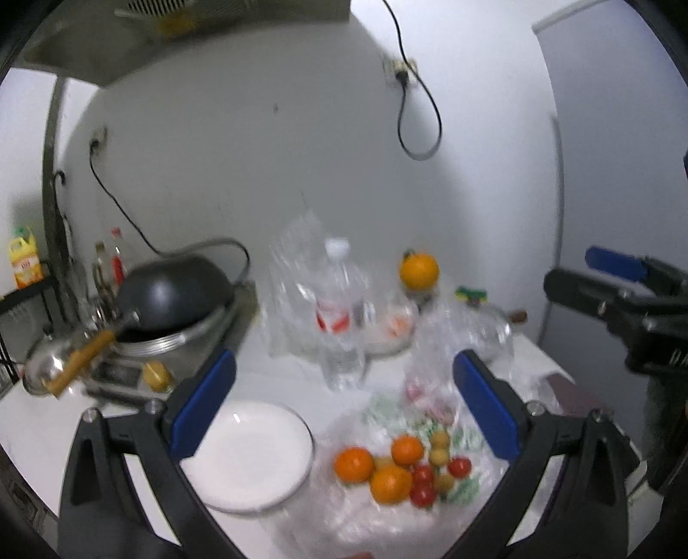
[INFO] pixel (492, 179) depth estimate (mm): 630
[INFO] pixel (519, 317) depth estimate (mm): 453
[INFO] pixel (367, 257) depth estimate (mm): 689
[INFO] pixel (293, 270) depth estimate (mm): 416
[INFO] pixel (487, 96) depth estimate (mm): 545
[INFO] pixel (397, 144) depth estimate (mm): 597
